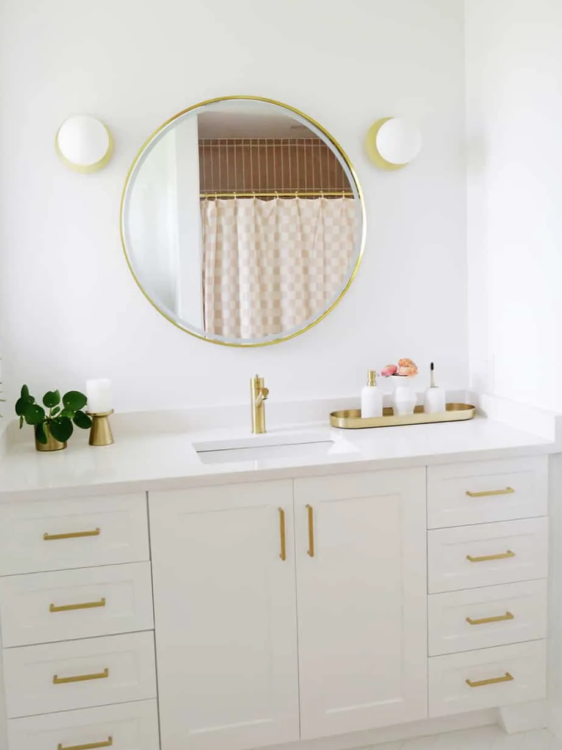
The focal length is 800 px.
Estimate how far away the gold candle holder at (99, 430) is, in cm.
252.9
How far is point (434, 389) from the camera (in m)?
2.781
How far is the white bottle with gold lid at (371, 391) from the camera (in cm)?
272.5
